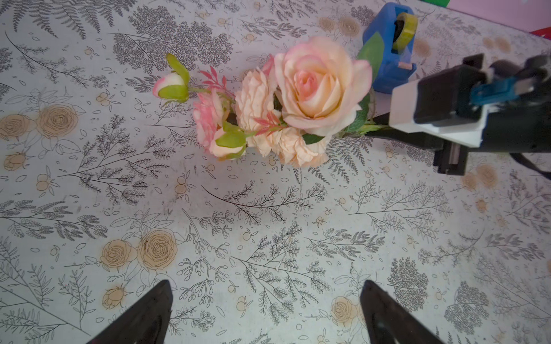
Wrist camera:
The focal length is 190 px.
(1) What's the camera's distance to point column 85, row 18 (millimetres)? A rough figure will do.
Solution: 247 mm
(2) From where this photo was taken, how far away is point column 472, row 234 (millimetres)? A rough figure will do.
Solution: 276 mm
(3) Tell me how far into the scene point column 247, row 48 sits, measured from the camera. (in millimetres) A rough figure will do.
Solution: 280 mm
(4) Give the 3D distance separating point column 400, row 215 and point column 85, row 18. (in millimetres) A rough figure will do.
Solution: 479 mm
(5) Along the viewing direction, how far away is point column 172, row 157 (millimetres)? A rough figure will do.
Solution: 227 mm
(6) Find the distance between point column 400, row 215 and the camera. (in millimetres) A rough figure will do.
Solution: 263 mm
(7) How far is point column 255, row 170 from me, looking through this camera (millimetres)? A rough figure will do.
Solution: 241 mm
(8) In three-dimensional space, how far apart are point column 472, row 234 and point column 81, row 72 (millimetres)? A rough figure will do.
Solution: 555 mm
